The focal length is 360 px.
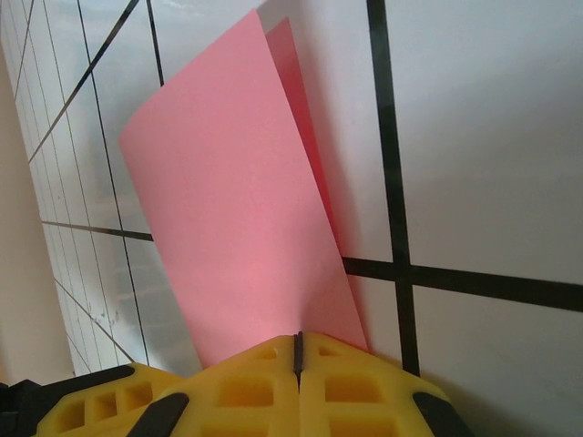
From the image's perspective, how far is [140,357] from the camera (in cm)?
25.0

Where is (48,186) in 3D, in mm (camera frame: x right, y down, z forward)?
(-310, -46, 456)

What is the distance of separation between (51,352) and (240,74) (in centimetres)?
75.8

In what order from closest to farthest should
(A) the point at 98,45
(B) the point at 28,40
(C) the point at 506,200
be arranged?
(C) the point at 506,200, (A) the point at 98,45, (B) the point at 28,40

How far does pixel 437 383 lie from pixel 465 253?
1.08 inches

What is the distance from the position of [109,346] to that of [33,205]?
43.8 cm

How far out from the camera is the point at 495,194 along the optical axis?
55 mm

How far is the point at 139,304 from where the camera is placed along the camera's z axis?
0.22 m

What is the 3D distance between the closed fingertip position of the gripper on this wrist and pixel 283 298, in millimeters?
16

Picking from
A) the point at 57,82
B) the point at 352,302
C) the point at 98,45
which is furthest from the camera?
the point at 57,82

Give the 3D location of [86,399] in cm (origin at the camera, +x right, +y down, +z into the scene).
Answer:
(-7.9, 6.8, 13.7)

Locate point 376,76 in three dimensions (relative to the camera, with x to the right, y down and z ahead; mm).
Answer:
(16, -27, 67)

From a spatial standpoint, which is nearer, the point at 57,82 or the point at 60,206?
the point at 57,82

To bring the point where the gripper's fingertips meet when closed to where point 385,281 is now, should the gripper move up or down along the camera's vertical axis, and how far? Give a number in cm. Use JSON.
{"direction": "up", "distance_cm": 2.2}

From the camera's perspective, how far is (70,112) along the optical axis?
27.6 centimetres

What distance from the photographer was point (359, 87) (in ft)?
0.23

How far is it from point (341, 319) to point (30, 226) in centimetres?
71.9

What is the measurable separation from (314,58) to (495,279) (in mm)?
56

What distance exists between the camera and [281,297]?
101 millimetres

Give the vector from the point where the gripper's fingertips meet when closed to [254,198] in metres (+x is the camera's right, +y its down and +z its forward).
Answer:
(-0.012, -0.041, 0.007)

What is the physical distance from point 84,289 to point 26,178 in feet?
1.20

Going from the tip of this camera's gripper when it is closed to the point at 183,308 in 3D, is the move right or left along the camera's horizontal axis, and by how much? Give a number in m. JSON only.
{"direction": "left", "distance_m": 0.049}

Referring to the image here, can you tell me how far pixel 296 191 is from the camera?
8.6cm

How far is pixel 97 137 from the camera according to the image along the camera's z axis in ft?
0.75

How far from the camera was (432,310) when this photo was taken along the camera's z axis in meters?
0.07

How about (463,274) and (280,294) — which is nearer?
(463,274)

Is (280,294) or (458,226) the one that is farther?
(280,294)
